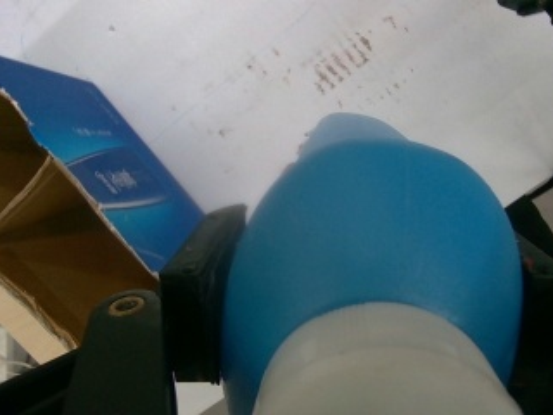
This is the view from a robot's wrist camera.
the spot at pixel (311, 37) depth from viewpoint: 397 mm.
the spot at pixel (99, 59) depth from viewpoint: 423 mm.
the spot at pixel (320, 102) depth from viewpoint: 408 mm.
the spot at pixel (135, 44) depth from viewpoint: 416 mm.
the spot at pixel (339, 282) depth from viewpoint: 64 mm.
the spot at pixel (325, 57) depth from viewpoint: 399 mm.
